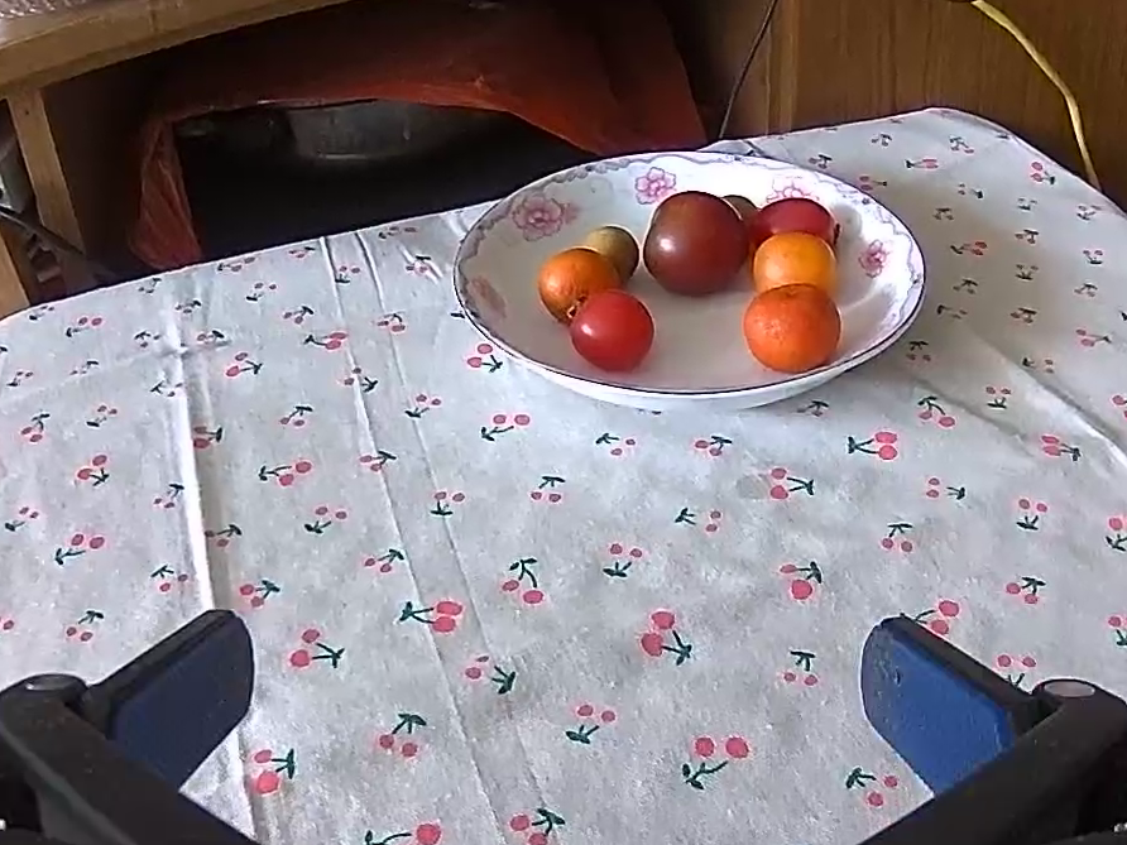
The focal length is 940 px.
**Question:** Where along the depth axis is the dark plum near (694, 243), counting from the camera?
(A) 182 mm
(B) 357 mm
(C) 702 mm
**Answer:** (B) 357 mm

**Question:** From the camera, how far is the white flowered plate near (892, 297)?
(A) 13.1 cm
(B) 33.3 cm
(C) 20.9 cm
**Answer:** (B) 33.3 cm

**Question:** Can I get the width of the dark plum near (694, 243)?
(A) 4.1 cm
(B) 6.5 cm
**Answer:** (A) 4.1 cm

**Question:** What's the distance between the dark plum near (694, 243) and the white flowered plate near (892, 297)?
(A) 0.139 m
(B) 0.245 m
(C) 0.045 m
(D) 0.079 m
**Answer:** (D) 0.079 m

